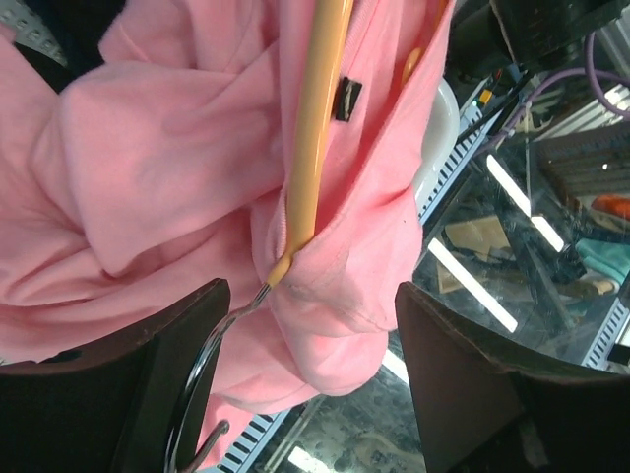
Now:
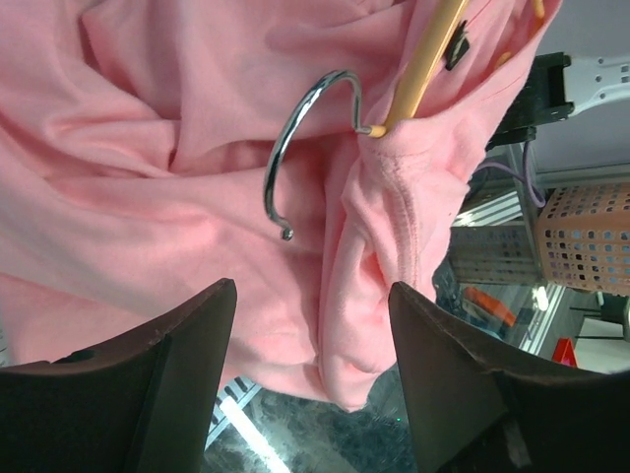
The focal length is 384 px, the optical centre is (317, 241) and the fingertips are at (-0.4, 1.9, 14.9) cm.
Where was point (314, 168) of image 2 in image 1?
[243, 234]
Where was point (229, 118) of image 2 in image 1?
[136, 232]
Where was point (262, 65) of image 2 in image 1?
[159, 162]
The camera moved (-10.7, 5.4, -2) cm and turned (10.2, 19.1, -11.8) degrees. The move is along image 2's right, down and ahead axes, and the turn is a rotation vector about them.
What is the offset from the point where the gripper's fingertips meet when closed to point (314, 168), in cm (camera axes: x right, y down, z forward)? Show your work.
Match in image 1: (243, 234)
Lens distortion: small
With the camera's turn undone = (243, 234) rotated by (-10.2, -19.1, 11.8) degrees = (90, 275)
Parallax in x = 90 - 314 = -224 px
Pixels from centre = 90 - 317 = -227 px
Depth = (focal length · move right - pixels from centre · move ahead) / parallax = (384 · (-10.7) - (-227) · (-2)) / (-224) = (-4108.8 - 454) / (-224) = -4562.8 / (-224) = 20.4 cm
Right of the camera = (x - centre x) · depth / focal length = (314 - 317) · 20.4 / 384 = -0.2 cm
Down from the camera = (y - centre y) · depth / focal length = (168 - 241) · 20.4 / 384 = -3.9 cm
From the fingertips = (right, down, depth) - fingertips = (-0.2, -3.9, 20.4) - (-0.4, 1.9, 14.9) = (0.2, -5.8, 5.5) cm
Between the fingers? no
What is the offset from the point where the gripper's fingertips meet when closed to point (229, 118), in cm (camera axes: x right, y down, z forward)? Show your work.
Match in image 1: (136, 232)
Lens distortion: small
With the camera's turn undone = (136, 232) rotated by (-10.2, -19.1, 11.8) degrees = (-58, 245)
Parallax in x = -58 - 229 = -287 px
Pixels from centre = -58 - 317 = -375 px
Depth = (focal length · move right - pixels from centre · move ahead) / parallax = (384 · (-10.7) - (-375) · (-2)) / (-287) = (-4108.8 - 750) / (-287) = -4858.8 / (-287) = 16.9 cm
Right of the camera = (x - centre x) · depth / focal length = (229 - 317) · 16.9 / 384 = -3.9 cm
Down from the camera = (y - centre y) · depth / focal length = (118 - 241) · 16.9 / 384 = -5.4 cm
From the fingertips = (right, down, depth) - fingertips = (-3.9, -5.4, 16.9) - (-0.4, 1.9, 14.9) = (-3.5, -7.3, 2.0) cm
Between the fingers? no
